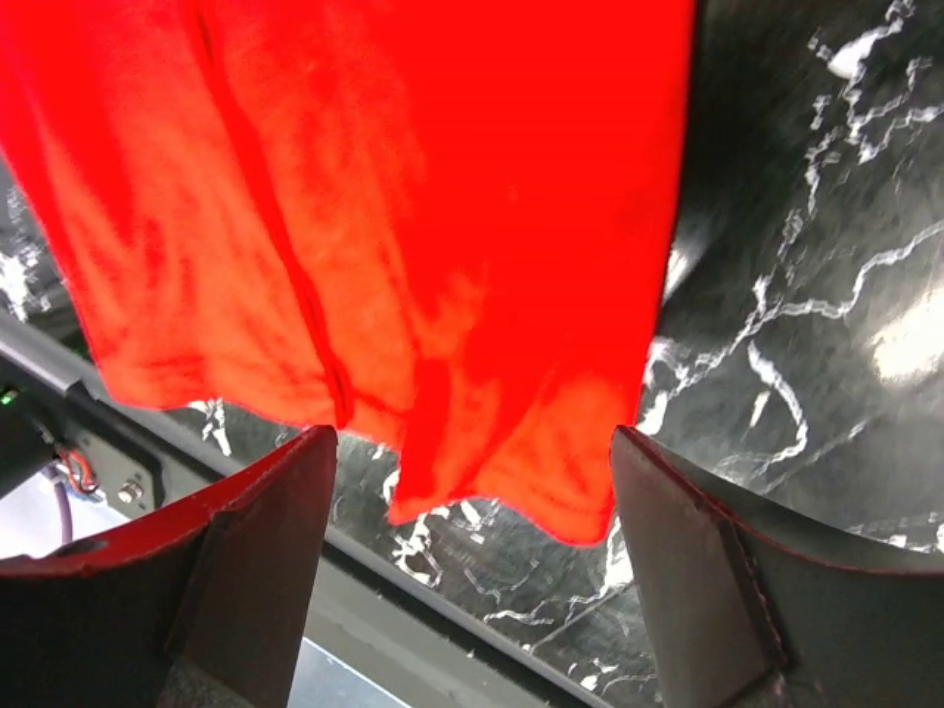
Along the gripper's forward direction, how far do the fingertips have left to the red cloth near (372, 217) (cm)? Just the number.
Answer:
6.5
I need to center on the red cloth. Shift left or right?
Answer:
left
